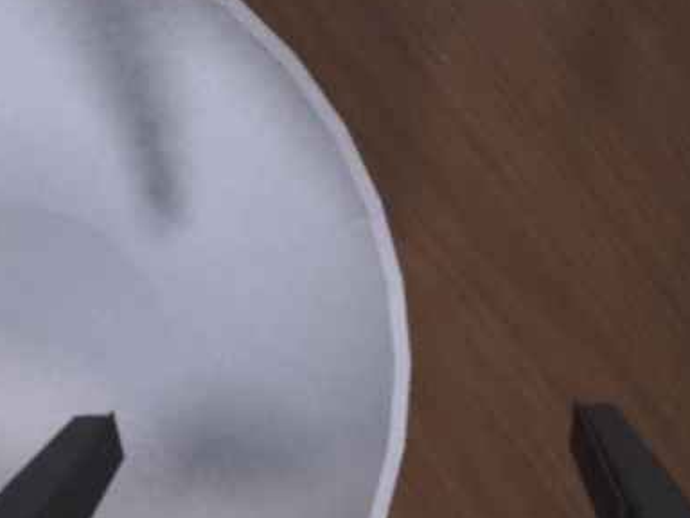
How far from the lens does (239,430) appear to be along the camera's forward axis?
0.541 ft

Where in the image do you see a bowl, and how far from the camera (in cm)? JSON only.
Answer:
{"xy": [94, 265], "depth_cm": 17.5}

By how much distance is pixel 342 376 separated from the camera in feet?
0.48

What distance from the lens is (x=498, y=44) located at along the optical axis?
0.19 meters

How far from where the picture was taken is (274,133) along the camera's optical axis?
0.15m

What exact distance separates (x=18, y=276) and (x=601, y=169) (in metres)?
0.15

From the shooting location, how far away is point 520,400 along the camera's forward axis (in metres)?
0.18

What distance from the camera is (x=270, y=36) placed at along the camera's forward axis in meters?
0.14

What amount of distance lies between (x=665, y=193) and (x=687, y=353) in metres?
0.04

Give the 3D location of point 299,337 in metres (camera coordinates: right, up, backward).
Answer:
(-0.010, -0.018, -0.159)

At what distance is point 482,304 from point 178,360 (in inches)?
3.15

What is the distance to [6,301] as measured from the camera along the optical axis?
0.567 ft

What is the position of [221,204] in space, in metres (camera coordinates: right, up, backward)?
(-0.029, 0.013, -0.167)

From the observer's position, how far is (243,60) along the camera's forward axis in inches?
5.71
